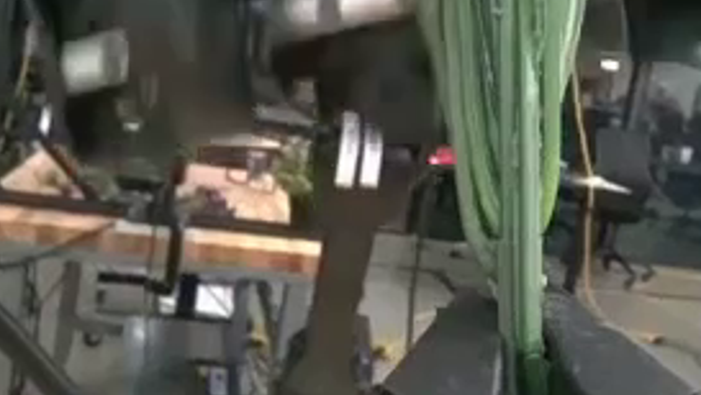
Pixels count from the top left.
A straight line from the surface at (183,321) to the surface at (222,388) would be 0.62 meters long.
The Euclidean distance from the surface at (537,393) to the surface at (155,229) measures 1.70 meters.
Between the surface at (142,237) and the surface at (537,344), the distance is 1.68 meters.
The surface at (222,388) appears at a camera distance of 2.46 meters.
From where the picture was taken, the surface at (252,350) is about 2.84 meters away.
